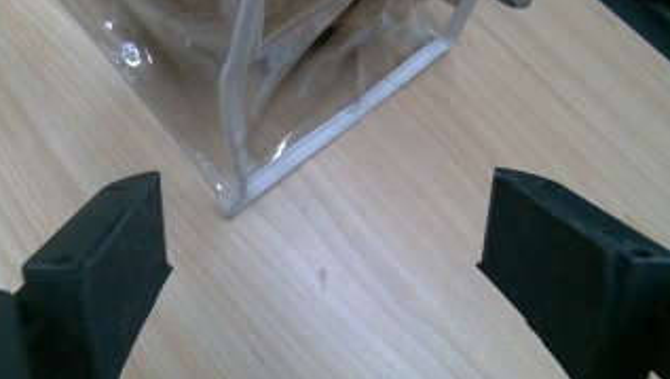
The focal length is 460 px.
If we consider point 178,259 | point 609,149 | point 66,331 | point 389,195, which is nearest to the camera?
point 66,331

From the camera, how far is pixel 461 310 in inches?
9.38

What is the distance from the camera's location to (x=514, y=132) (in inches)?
12.11

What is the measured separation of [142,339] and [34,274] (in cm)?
13.3

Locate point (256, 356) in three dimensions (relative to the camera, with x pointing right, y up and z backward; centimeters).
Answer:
(-3.3, -6.9, -19.2)

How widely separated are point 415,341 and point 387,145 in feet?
0.346

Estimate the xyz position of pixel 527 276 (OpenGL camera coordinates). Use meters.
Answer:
(0.035, -0.016, -0.088)

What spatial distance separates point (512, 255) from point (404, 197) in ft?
0.528

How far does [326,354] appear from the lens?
8.02 inches

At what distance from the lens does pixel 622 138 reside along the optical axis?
1.134 ft

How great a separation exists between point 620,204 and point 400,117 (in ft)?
0.517

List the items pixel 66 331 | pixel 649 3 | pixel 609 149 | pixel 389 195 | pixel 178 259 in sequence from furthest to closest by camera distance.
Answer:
1. pixel 649 3
2. pixel 609 149
3. pixel 389 195
4. pixel 178 259
5. pixel 66 331

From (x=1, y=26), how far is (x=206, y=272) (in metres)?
0.160

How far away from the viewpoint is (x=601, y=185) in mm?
316

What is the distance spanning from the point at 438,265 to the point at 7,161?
209 mm

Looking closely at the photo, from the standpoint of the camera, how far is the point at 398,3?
23.9 centimetres

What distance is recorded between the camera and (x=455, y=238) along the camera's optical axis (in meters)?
0.255

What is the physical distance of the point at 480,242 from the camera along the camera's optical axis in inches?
10.23

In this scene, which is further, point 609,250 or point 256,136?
point 256,136

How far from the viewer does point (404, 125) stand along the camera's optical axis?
27.6 centimetres

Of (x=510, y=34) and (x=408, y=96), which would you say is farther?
(x=510, y=34)

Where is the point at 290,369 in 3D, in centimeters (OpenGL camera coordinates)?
(-1.9, -7.5, -19.5)

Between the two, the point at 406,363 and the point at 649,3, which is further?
the point at 649,3
